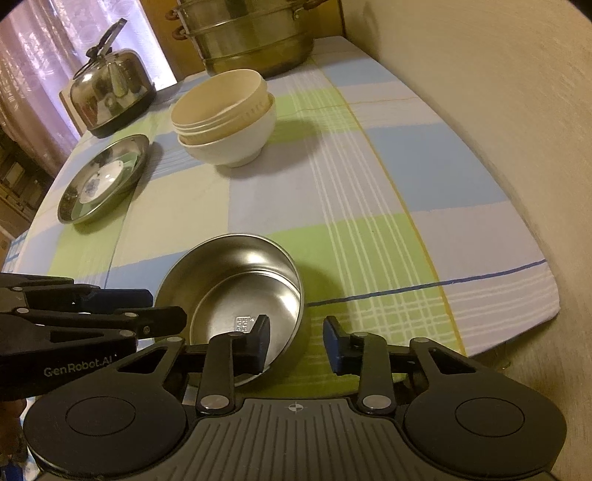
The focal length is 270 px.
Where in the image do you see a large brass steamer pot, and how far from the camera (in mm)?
[255,41], 393 mm

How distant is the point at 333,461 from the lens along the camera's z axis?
0.040m

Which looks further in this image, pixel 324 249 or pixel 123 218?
pixel 123 218

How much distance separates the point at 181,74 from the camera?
0.625m

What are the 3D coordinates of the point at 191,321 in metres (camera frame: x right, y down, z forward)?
(-0.077, 0.049, 0.193)

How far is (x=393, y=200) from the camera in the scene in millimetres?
247

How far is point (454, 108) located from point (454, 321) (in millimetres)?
273

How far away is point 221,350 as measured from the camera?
82mm

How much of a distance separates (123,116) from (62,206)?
1.001 feet

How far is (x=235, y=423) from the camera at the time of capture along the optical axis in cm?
4.9

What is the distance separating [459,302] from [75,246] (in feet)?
1.629

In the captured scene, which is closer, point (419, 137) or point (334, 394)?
point (334, 394)

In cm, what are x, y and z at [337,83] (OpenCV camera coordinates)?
(7.3, -29.5, 40.4)

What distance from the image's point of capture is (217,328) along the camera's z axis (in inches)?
7.38

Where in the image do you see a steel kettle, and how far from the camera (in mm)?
[111,93], 464 mm

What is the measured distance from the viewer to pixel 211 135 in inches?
9.85

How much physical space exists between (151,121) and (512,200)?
66.0 cm

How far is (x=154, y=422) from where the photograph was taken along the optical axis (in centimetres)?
4.6

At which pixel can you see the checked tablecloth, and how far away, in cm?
(352, 185), 26.8 cm

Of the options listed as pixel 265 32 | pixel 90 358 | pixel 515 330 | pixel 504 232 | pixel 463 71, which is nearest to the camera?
pixel 90 358
